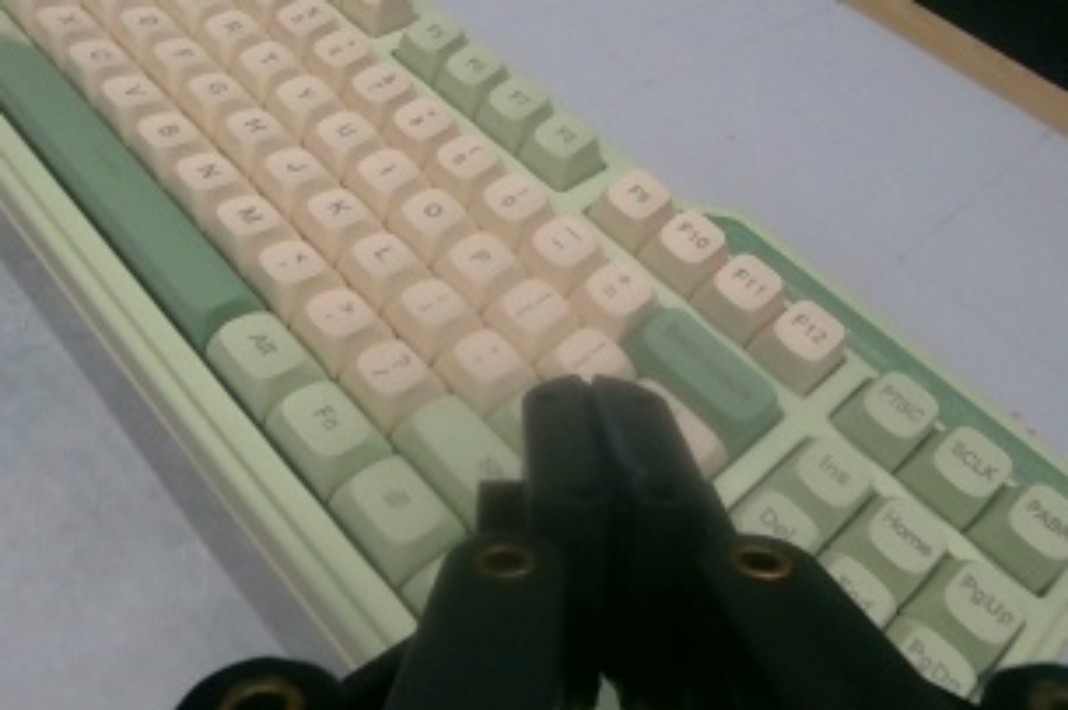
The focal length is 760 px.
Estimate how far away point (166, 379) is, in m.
0.165
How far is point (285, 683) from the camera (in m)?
0.061
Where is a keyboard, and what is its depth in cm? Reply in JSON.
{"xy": [351, 239], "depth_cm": 18.6}
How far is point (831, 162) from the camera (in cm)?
29.5
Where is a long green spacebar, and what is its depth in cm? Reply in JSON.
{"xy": [166, 253], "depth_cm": 17.4}
